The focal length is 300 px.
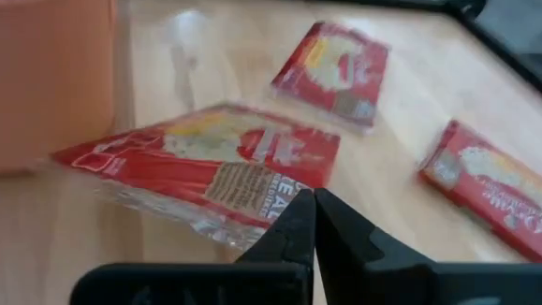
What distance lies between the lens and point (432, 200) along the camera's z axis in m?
0.251

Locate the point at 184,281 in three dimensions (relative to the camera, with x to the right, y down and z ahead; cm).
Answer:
(-1.0, 1.5, 3.6)

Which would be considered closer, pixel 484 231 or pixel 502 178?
pixel 484 231

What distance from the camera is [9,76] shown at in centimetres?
13.2

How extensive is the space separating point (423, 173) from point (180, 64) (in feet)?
0.799

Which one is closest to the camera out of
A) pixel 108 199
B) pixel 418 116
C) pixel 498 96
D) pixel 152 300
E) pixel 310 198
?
pixel 152 300

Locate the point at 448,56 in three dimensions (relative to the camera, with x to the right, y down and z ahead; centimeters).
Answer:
(26.3, -14.2, 43.4)

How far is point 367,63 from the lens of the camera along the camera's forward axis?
340 mm

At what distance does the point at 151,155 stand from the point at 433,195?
230mm

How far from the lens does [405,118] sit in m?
0.315

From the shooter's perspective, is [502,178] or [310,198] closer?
[310,198]

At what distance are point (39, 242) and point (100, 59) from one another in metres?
0.107

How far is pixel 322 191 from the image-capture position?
4.00 inches

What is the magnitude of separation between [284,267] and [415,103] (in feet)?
1.147

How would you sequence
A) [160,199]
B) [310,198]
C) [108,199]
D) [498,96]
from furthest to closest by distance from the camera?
[498,96] > [108,199] > [160,199] > [310,198]

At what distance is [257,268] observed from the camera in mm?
35

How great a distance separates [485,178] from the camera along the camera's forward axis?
261 mm

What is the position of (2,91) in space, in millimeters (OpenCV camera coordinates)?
(-119, -27, 136)

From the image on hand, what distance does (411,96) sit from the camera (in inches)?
13.53

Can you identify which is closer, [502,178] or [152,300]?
[152,300]

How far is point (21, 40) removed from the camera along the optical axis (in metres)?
0.121

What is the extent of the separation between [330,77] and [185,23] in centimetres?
17.1

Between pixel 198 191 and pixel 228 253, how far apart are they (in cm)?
7.9
